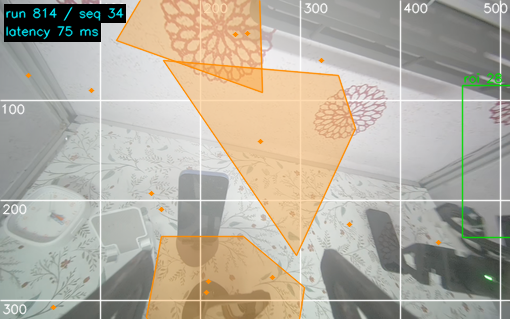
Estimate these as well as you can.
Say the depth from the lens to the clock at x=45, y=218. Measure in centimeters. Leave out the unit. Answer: 30.8
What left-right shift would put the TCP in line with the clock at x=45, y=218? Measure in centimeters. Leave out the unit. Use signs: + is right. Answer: -34.1
